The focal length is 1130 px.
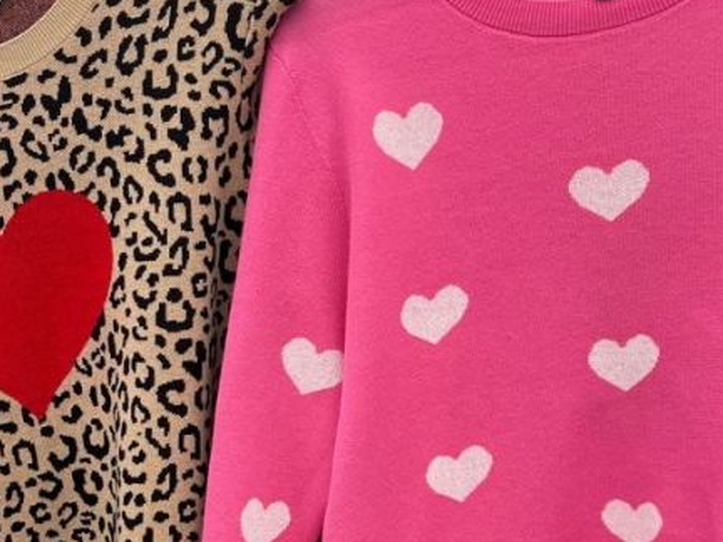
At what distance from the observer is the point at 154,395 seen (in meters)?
0.93

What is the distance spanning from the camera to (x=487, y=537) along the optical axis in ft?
3.02

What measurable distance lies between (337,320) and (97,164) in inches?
9.4

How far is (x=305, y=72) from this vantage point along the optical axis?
2.95 ft

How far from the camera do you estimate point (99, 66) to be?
92 cm

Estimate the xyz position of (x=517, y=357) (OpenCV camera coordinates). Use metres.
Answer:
(0.12, 0.07, 0.90)

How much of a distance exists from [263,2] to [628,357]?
40 centimetres

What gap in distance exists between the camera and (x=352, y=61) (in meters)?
0.89

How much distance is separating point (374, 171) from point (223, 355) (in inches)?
7.9

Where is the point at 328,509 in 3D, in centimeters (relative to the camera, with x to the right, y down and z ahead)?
(-3, 19, 90)

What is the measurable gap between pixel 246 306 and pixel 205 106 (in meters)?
0.16

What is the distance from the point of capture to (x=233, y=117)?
92 centimetres

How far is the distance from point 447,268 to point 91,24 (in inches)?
13.4

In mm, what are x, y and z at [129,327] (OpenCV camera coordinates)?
(-193, 47, 934)

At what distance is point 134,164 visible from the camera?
0.93m

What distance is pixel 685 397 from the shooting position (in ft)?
2.92

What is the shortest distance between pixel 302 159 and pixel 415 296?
0.45 ft

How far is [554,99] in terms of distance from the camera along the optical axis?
2.84 ft
